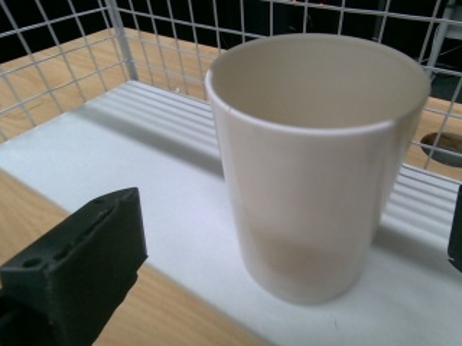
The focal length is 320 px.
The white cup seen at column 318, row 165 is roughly sixty-one millimetres across.
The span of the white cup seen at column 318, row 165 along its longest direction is one hundred fourteen millimetres.
